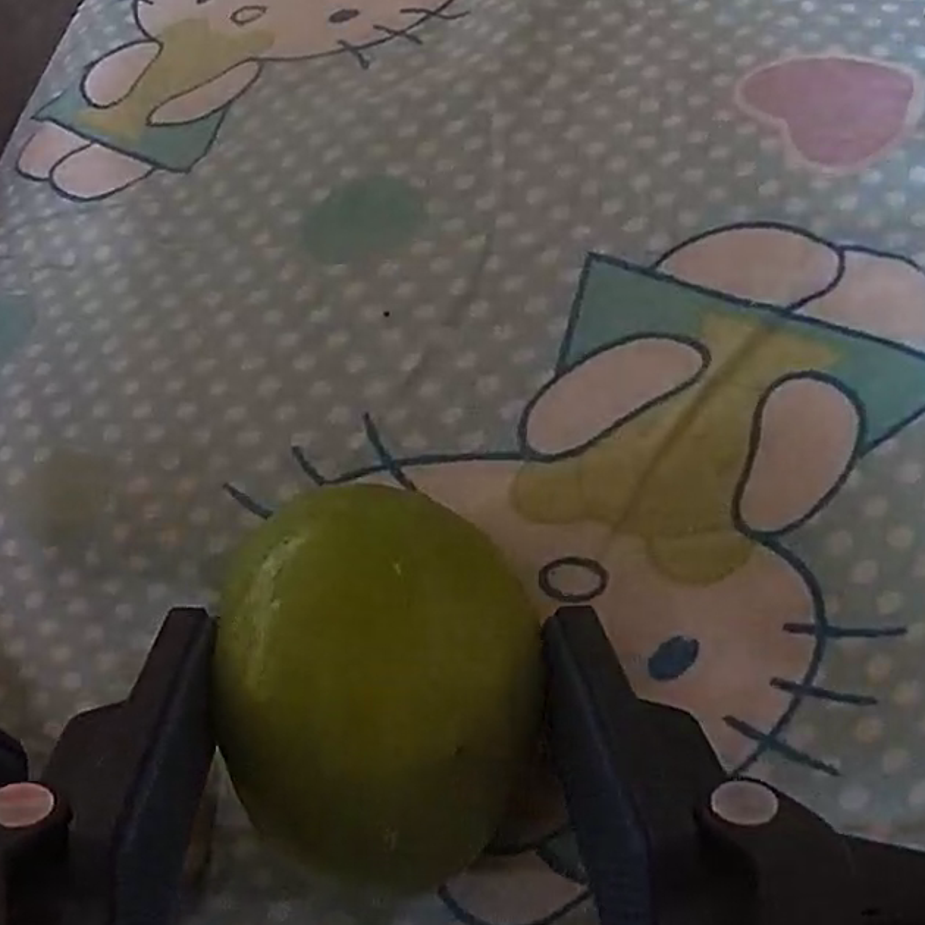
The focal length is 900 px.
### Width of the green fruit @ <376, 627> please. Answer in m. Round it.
0.04

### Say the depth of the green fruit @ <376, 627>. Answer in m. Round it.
0.10

